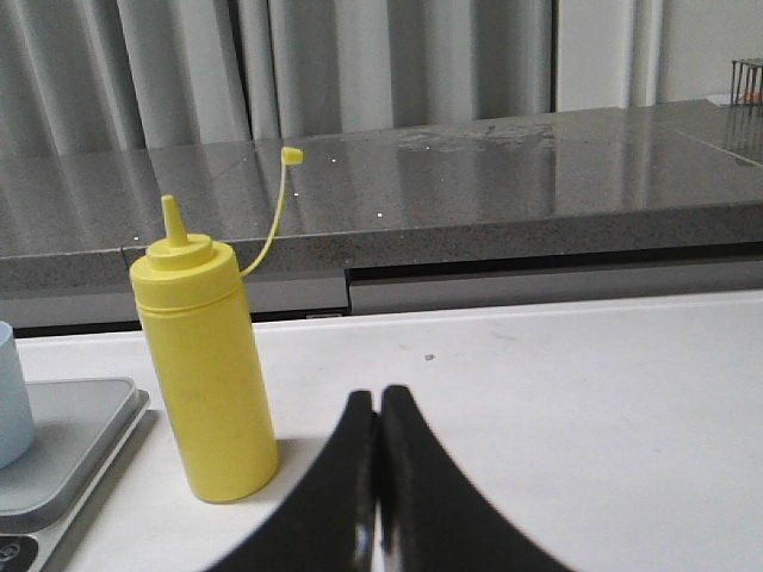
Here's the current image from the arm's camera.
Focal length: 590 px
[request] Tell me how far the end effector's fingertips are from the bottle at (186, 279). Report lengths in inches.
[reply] It measures 9 in.
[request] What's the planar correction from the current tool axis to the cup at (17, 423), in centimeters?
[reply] It's 24 cm left and 16 cm down.
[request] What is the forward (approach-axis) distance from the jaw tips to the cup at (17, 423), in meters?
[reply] The cup at (17, 423) is 0.23 m ahead.
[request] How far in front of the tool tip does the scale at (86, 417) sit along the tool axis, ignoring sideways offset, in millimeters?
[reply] It's 272 mm.
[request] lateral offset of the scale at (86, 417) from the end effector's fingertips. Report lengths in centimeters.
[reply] Maybe 22 cm left.
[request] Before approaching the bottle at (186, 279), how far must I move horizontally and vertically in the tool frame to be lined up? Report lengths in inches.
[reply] Go 4 in left and 2 in down.
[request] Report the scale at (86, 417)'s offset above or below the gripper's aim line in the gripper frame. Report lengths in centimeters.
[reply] Shift 18 cm down.
